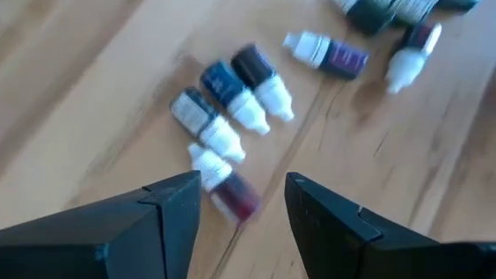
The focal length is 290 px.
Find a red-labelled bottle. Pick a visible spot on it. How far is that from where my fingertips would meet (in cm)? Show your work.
Where the fingertips would meet: at (248, 182), depth ≈ 10.9 cm
Red-labelled bottle: at (237, 200), depth ≈ 14.8 cm
Forward = object depth - fingertip depth = 14.8 - 10.9 = 3.9 cm
Right of the fingertips ≈ -0.2 cm
Down from the fingertips ≈ 1.6 cm
Total distance = sqrt(forward^2 + right^2 + down^2) = sqrt(3.9^2 + (-0.2)^2 + 1.6^2) = 4.2 cm
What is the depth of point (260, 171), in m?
0.167
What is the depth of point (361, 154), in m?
0.173
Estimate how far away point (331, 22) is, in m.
0.191
